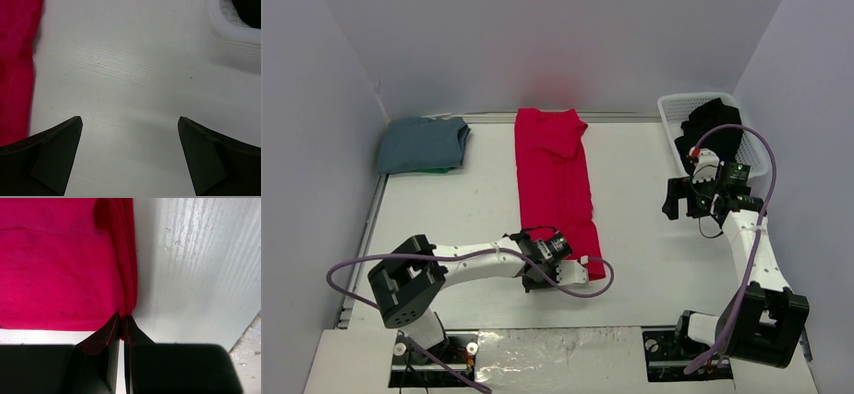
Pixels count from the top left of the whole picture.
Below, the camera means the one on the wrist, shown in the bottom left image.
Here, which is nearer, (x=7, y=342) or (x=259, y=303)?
(x=259, y=303)

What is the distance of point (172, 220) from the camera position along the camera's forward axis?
9.6 centimetres

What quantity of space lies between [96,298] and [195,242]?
0.09m

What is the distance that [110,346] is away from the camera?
0.09m

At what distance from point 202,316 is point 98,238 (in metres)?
0.11

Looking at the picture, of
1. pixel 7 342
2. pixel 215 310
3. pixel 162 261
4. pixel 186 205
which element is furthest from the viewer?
pixel 7 342

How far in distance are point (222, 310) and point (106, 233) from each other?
11.3 cm

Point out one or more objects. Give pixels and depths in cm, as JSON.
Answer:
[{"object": "red t-shirt", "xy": [61, 267], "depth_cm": 12.5}]

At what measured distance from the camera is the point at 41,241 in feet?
0.37

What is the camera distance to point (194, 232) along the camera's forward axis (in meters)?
0.10

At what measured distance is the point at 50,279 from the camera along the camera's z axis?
0.13 metres

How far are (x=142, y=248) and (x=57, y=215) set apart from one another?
0.06m

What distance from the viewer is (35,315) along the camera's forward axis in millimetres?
163

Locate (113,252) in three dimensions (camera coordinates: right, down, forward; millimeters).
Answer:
(-10, -32, 110)

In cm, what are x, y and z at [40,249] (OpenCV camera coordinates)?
(-6.5, -3.7, 11.7)

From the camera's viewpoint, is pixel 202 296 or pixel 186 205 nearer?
pixel 186 205

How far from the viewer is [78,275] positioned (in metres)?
0.13

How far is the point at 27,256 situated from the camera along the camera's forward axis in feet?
0.40
